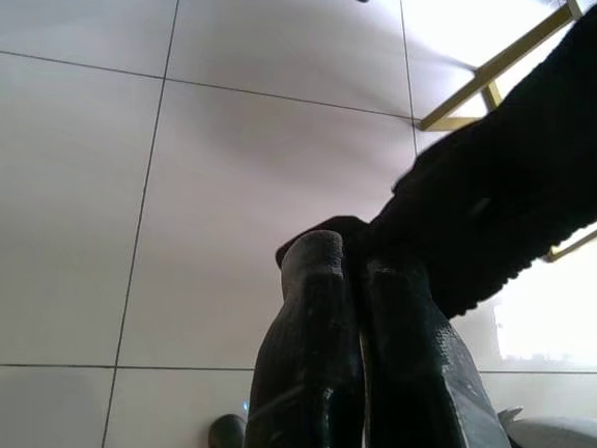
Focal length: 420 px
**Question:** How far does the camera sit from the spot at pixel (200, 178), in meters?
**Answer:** 0.813

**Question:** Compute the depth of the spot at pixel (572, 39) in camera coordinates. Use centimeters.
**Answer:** 9.6

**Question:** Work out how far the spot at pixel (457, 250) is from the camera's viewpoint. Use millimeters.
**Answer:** 94

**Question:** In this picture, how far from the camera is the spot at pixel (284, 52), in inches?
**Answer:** 36.7

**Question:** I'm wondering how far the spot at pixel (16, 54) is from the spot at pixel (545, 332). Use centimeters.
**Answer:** 127.4

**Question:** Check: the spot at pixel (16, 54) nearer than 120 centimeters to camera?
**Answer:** yep

